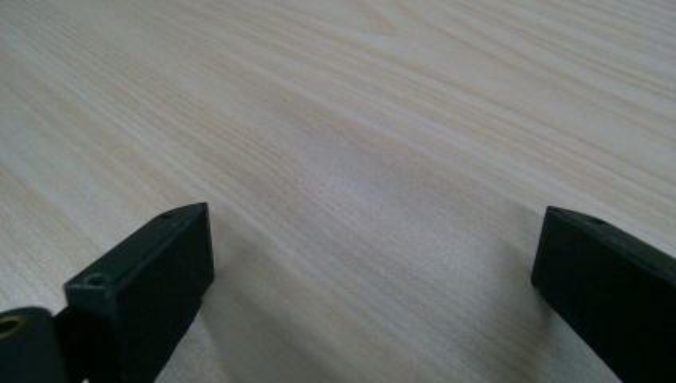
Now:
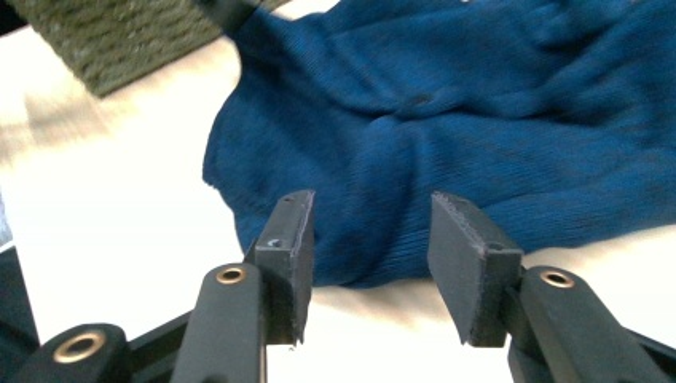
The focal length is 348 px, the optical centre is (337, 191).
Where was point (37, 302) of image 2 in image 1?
out of view
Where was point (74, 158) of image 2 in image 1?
out of view
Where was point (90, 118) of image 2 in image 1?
out of view
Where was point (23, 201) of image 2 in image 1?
out of view
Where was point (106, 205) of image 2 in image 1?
out of view
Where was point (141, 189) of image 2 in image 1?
out of view
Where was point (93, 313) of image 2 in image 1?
out of view
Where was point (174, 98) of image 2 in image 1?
out of view
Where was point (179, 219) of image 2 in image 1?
out of view
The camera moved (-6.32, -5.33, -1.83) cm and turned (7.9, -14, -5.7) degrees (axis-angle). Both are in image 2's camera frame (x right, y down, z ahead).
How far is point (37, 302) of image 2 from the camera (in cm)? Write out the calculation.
Same point in image 1: out of view, so can't triangulate
Estimated depth ≈ 18.5 cm
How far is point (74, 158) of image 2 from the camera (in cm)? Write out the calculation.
Same point in image 1: out of view, so can't triangulate
Estimated depth ≈ 25.4 cm
